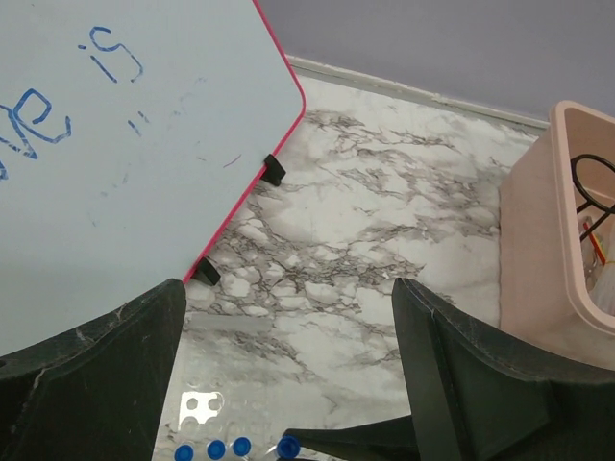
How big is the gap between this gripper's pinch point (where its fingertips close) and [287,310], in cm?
30.0

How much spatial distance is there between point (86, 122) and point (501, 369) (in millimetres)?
346

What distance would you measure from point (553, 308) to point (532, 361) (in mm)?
378

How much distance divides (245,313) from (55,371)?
1.195 ft

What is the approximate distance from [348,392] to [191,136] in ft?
0.973

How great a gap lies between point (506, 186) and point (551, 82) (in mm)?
228

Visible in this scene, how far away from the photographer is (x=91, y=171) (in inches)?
13.03

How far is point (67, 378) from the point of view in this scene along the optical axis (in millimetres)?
73

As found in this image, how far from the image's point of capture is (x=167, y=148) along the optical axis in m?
0.383

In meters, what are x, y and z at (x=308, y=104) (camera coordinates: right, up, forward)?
(0.002, 0.180, 0.595)

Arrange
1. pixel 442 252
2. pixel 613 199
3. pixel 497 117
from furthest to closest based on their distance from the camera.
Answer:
pixel 497 117, pixel 613 199, pixel 442 252

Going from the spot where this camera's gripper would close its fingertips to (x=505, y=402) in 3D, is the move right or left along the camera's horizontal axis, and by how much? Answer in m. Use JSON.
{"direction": "right", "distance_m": 0.039}

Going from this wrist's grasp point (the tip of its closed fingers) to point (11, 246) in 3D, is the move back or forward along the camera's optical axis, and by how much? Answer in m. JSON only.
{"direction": "forward", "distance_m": 0.140}

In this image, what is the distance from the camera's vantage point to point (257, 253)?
0.465 meters

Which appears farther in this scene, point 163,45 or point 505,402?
point 163,45

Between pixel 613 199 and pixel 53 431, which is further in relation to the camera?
pixel 613 199

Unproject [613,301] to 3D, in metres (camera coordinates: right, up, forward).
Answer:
(0.363, -0.084, 0.483)

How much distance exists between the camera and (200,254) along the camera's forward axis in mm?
418

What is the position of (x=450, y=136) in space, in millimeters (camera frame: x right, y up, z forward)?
(218, 143, 633)

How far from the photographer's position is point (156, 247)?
379mm

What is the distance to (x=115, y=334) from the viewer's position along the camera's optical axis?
92 mm

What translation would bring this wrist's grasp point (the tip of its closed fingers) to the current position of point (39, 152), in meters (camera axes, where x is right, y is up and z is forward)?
(-0.188, 0.077, 0.152)

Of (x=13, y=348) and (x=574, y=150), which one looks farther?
(x=574, y=150)

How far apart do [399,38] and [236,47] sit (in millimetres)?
284

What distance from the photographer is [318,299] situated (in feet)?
1.495

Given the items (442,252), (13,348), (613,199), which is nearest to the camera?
(13,348)

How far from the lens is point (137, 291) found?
1.200 feet
